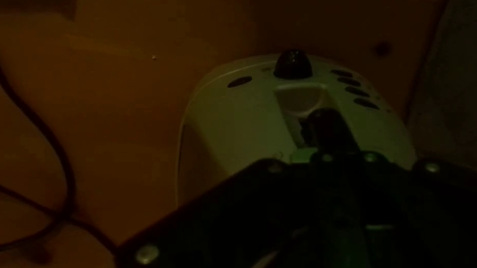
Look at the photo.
> How broad is the black dial? Measure in mm.
24 mm
> Please tell me the depth of the black dial as seen from the camera. Measure in mm.
252 mm
